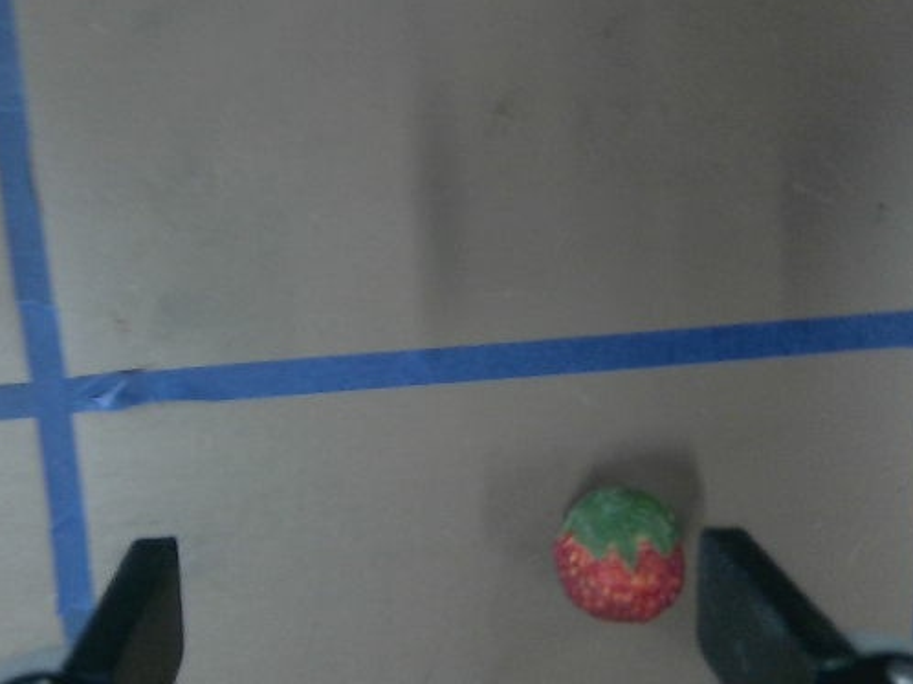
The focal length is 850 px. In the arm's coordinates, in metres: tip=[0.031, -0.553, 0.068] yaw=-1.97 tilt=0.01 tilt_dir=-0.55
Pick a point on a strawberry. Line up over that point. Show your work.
Strawberry: at (616, 547)
Going straight down, the gripper lands at: (417, 438)
Offset right in the picture ≈ 0.047 m
Offset up in the picture ≈ -0.020 m
Picture right, in the arm's axes = (cos(yaw), sin(yaw)) = (cos(-1.97), sin(-1.97)) = (-0.389, -0.921)
Picture up, in the arm's axes = (-sin(yaw), cos(yaw)) = (0.921, -0.389)
Move = offset right * picture right + offset up * picture up = 0.047 * (-0.389, -0.921) + (-0.020) * (0.921, -0.389) = (-0.037, -0.036) m
New position = tip + move = (0.031, -0.553) + (-0.037, -0.036) = (-0.006, -0.589) m
Length of the move = sqrt((-0.037)^2 + (-0.036)^2) = 0.052 m
Lined up before moving (within 0.02 m)? 0.052 >= 0.02, so no
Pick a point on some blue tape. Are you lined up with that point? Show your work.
Blue tape: at (19, 208)
Going straight down, the gripper lands at: (417, 438)
Offset right in the picture ≈ -0.101 m
Offset up in the picture ≈ 0.064 m
Picture right, in the arm's axes = (cos(yaw), sin(yaw)) = (cos(-1.97), sin(-1.97)) = (-0.389, -0.921)
Picture up, in the arm's axes = (-sin(yaw), cos(yaw)) = (0.921, -0.389)
Move = offset right * picture right + offset up * picture up = -0.101 * (-0.389, -0.921) + 0.064 * (0.921, -0.389) = (0.098, 0.068) m
New position = tip + move = (0.031, -0.553) + (0.098, 0.068) = (0.129, -0.485) m
Length of the move = sqrt(0.098^2 + 0.068^2) = 0.119 m
Lined up (within 0.02 m)? 0.119 >= 0.02, so no
